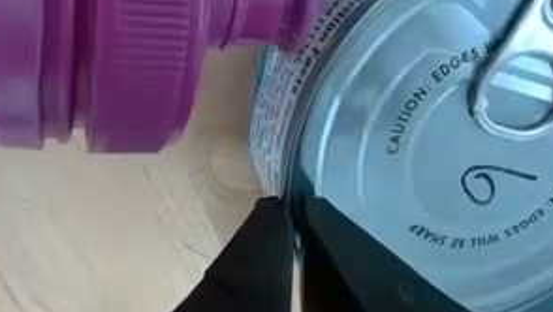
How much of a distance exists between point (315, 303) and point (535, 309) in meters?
0.082

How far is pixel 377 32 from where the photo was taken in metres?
0.110

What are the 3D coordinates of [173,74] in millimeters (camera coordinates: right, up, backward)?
(-14, 11, -80)

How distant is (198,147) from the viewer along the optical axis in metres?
0.157

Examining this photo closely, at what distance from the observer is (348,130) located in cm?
11.6

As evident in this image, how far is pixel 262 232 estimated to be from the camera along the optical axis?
0.090 meters

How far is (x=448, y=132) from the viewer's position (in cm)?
12.4

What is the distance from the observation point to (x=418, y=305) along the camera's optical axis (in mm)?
69

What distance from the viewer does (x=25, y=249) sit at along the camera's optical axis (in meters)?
0.151

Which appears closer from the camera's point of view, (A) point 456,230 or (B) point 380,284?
(B) point 380,284

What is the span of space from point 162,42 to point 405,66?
0.054m

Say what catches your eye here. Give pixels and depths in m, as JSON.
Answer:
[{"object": "tuna can", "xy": [501, 132], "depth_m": 0.127}]

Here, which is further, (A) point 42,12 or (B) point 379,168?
(B) point 379,168

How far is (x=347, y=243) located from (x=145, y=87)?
35 mm

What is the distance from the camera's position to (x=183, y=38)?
79 mm

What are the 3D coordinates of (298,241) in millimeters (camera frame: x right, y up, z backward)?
(3, -13, -96)

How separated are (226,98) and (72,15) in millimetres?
82

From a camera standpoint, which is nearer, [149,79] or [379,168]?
[149,79]
